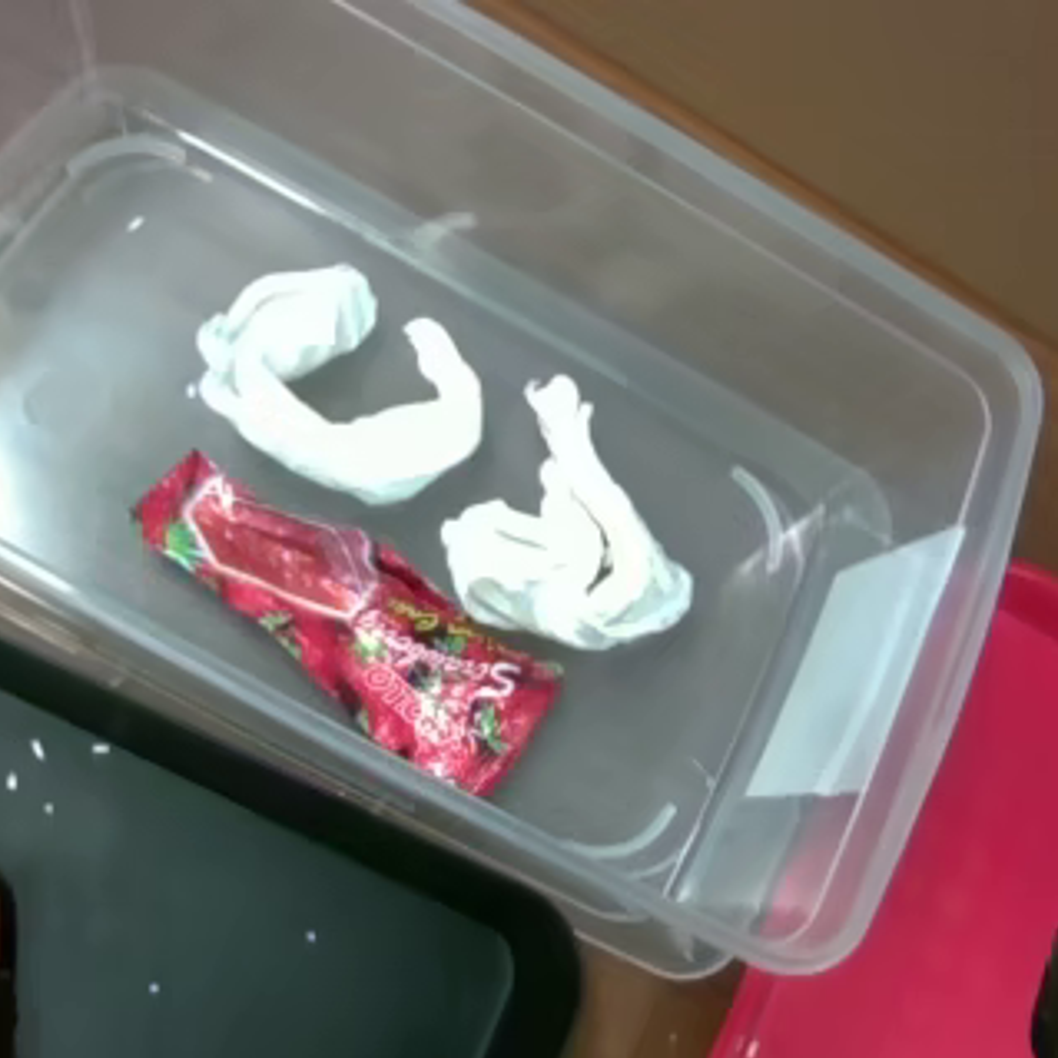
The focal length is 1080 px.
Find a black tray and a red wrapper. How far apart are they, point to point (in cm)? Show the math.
Black tray: pixel (339, 1043), depth ~ 30.5 cm
Red wrapper: pixel (442, 694), depth ~ 32.2 cm
Gap in the image plane ~ 10.1 cm
Depth gap = 32.2 - 30.5 = 1.7 cm
Total distance = sqrt(gap in the image plane**2 + depth gap**2) = sqrt(10.1**2 + 1.7**2) = 10.2 cm
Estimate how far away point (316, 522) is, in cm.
32.9
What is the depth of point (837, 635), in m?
0.326
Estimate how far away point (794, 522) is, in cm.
37.9
